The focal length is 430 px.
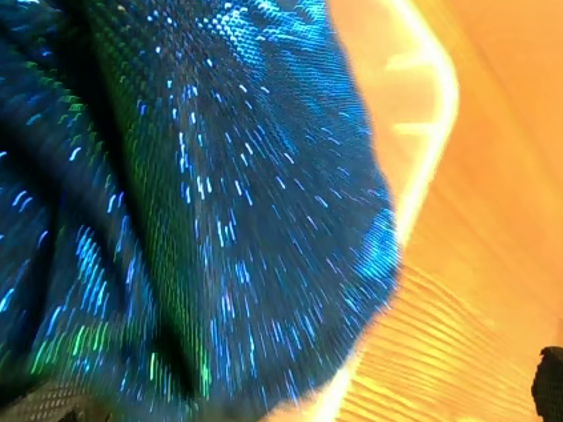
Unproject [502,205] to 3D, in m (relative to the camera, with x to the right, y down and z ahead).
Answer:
(0.287, -0.007, 0.534)

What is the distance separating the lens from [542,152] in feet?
1.930

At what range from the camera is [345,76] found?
15.5 centimetres

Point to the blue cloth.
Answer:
(164, 169)

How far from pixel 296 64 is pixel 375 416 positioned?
1.265ft

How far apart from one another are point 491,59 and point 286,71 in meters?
0.431

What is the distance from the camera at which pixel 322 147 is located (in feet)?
0.479

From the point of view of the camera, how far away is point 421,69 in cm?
20.9

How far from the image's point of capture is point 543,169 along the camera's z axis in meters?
0.598

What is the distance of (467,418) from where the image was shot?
0.533m

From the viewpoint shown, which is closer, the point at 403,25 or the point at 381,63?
the point at 403,25

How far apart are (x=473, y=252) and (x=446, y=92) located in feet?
1.121

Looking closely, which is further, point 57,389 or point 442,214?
point 442,214

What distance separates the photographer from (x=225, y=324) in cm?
13.2

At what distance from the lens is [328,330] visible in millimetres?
150

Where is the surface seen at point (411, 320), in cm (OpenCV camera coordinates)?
(13.7, 11.4, 44.0)

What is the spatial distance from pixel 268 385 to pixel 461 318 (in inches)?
16.71

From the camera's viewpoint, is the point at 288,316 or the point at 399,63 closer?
the point at 288,316
